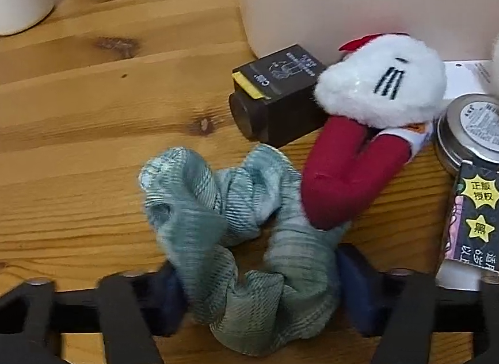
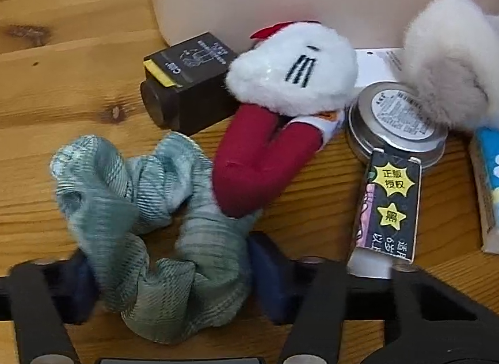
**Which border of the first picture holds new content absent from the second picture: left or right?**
Left

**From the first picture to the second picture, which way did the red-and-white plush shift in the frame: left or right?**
Left

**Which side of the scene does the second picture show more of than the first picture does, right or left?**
Right

